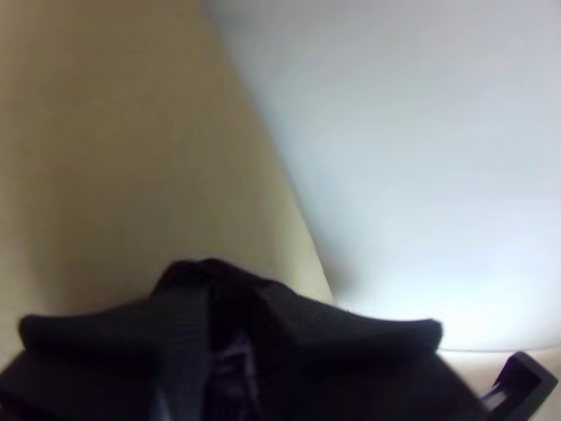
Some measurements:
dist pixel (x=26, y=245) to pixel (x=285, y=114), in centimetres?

42.3cm

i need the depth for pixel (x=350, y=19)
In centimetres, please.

29.1cm

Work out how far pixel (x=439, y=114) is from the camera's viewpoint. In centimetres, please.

34.5cm

